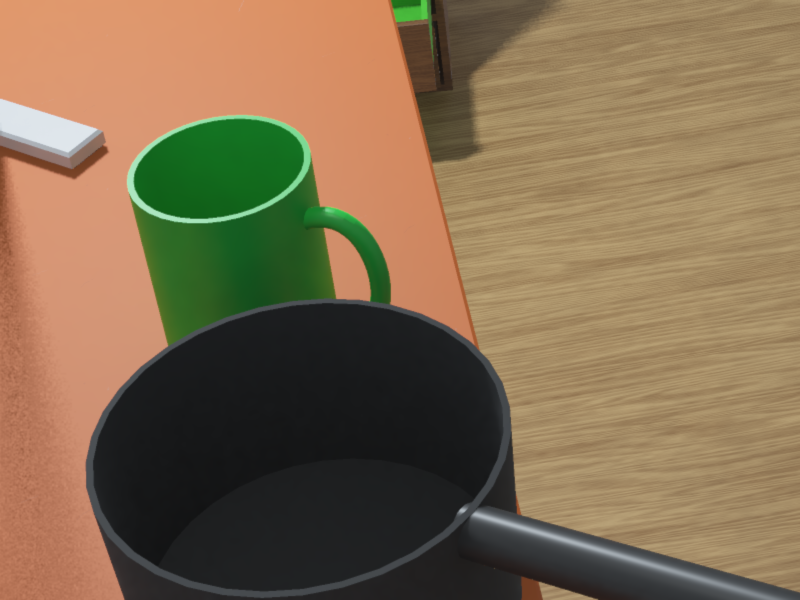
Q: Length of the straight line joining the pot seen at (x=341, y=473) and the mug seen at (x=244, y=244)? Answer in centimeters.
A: Approximately 11.4 cm.
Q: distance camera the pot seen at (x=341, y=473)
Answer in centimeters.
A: Approximately 83.3 cm.
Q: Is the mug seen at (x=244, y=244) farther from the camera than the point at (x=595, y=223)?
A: No.
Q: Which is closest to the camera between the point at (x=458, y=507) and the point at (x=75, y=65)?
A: The point at (x=458, y=507).
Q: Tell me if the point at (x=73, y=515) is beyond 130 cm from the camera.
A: No.
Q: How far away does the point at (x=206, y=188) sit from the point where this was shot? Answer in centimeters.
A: Approximately 89.5 cm.
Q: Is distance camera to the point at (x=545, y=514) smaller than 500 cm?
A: Yes.
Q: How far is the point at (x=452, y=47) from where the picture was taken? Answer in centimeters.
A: Approximately 284.4 cm.
